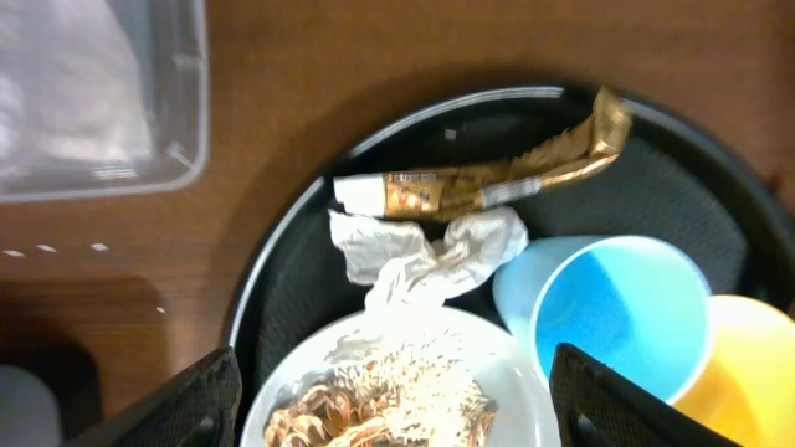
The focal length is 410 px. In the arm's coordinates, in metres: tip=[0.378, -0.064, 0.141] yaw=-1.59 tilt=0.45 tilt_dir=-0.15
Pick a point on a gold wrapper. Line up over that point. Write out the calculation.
Gold wrapper: pixel (445, 193)
Going straight down, the gripper lands at: (383, 289)
Error right in the picture ≈ 0.031 m
Error up in the picture ≈ 0.049 m
Picture right, in the arm's axes = (cos(yaw), sin(yaw)) = (cos(-1.59), sin(-1.59)) = (-0.019, -1.000)
Picture up, in the arm's axes = (-sin(yaw), cos(yaw)) = (1.000, -0.019)
Move = error right × picture right + error up × picture up = 0.031 × (-0.019, -1.000) + 0.049 × (1.000, -0.019) = (0.048, -0.032) m
New position = tip + move = (0.378, -0.064) + (0.048, -0.032) = (0.426, -0.096) m
Length of the move = √(0.048² + (-0.032)²) = 0.058 m
Lined up before the move (within 0.02 m)? 0.058 ≥ 0.02, so no
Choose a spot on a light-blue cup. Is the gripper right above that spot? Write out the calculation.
Light-blue cup: pixel (603, 293)
Going straight down, the gripper lands at: (383, 289)
Error right in the picture ≈ 0.122 m
Error up in the picture ≈ -0.005 m
Picture right, in the arm's axes = (cos(yaw), sin(yaw)) = (cos(-1.59), sin(-1.59)) = (-0.019, -1.000)
Picture up, in the arm's axes = (-sin(yaw), cos(yaw)) = (1.000, -0.019)
Move = error right × picture right + error up × picture up = 0.122 × (-0.019, -1.000) + (-0.005) × (1.000, -0.019) = (-0.007, -0.122) m
New position = tip + move = (0.378, -0.064) + (-0.007, -0.122) = (0.371, -0.186) m
Length of the move = √((-0.007)² + (-0.122)²) = 0.122 m
Lined up (within 0.02 m)? 0.122 ≥ 0.02, so no
